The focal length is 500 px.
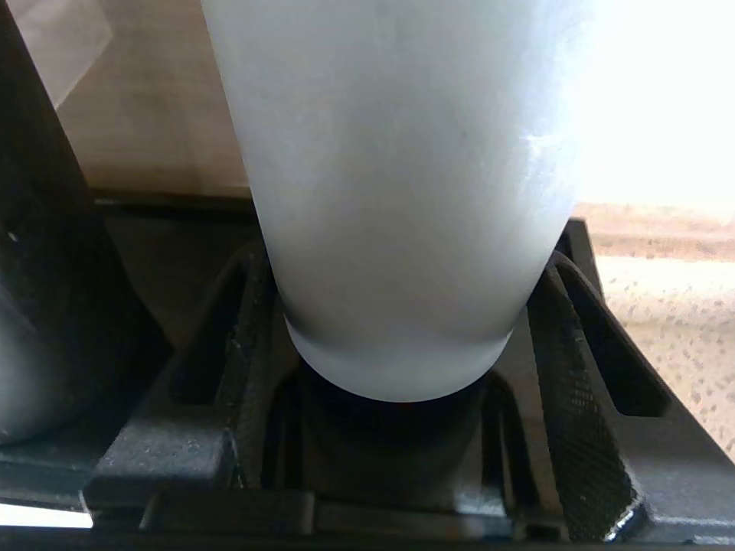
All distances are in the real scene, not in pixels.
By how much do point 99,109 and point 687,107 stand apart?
0.663 ft

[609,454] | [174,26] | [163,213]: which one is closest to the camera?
[609,454]

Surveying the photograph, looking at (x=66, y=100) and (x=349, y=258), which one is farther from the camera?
(x=66, y=100)

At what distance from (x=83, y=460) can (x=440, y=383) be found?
96mm

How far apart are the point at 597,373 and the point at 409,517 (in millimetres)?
70

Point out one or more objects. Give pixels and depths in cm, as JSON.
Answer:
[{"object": "grey cup", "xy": [399, 190], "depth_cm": 5.2}]

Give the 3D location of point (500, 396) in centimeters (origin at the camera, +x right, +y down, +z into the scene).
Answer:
(3.6, 3.4, 13.7)

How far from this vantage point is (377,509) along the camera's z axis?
11.6cm

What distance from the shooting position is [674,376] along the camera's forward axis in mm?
210

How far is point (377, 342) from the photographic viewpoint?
0.074 meters

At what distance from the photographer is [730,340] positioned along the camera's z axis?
0.723ft

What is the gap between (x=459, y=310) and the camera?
0.225ft

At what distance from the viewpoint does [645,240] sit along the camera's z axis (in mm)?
203

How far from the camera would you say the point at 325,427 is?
0.427ft

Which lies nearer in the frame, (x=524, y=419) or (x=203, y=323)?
(x=203, y=323)

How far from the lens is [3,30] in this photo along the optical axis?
8.4cm

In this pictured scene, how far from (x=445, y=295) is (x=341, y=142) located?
2.6cm

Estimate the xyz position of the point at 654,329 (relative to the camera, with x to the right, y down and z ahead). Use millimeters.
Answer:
(129, 24, 225)
